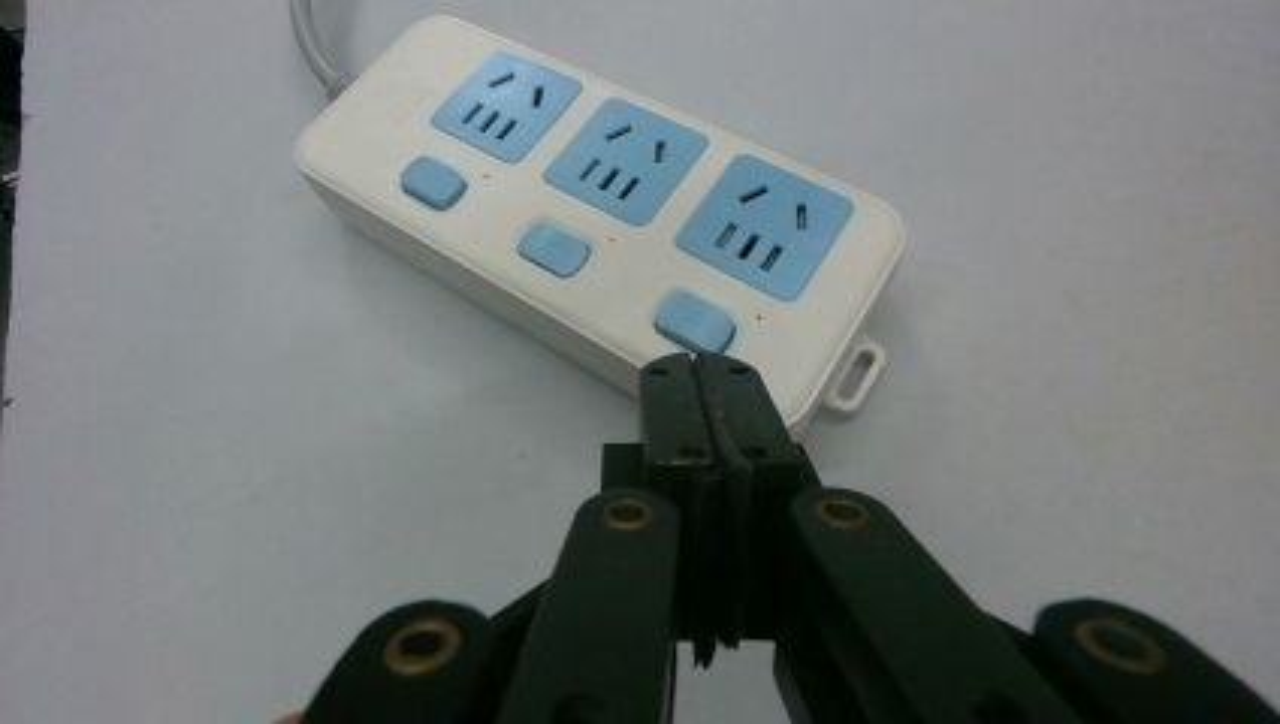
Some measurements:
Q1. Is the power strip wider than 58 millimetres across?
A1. yes

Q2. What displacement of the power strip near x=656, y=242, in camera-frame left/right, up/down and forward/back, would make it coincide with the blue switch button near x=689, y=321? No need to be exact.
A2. right: 7 millimetres, down: 20 millimetres, back: 11 millimetres

